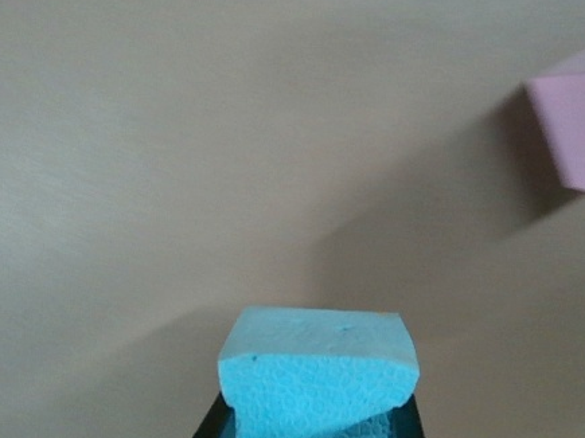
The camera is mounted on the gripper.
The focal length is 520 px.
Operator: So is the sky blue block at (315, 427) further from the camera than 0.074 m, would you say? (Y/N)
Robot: Y
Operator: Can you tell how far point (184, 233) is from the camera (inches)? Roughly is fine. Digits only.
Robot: 10
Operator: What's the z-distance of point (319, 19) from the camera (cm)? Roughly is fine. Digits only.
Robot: 23
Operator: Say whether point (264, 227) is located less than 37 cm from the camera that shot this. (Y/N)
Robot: Y
